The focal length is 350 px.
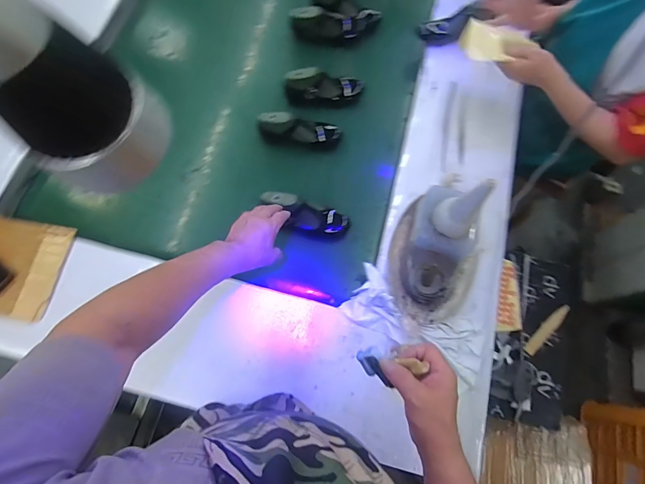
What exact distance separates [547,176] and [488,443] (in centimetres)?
77.4

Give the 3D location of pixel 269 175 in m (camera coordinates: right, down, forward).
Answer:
(-0.147, -0.186, 0.991)

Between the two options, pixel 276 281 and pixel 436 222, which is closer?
pixel 436 222

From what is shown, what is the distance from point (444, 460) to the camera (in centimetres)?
39.2

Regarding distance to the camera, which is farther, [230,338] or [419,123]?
[419,123]

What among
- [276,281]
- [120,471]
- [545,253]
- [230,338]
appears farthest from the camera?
[545,253]

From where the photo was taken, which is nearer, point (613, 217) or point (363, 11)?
point (363, 11)

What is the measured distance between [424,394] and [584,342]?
1463 mm

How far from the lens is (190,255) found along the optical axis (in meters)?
0.515

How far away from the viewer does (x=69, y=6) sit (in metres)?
1.026

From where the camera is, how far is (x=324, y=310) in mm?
710

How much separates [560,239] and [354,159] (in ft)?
4.318

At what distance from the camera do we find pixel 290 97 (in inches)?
36.51

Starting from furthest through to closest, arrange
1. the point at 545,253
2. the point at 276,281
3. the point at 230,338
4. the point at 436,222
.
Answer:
the point at 545,253 → the point at 276,281 → the point at 230,338 → the point at 436,222

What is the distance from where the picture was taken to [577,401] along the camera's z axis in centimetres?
145.5

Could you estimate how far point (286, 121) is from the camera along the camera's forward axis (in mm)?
842

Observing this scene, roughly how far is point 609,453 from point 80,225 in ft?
5.926

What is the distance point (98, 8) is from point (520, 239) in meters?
1.874

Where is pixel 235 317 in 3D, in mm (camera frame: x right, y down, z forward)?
(-176, 153, 714)

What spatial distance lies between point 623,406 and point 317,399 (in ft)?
4.376

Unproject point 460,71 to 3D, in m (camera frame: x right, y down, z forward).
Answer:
(0.354, -0.437, 0.910)

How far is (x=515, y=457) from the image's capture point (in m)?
0.811

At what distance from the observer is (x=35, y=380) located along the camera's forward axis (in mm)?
286
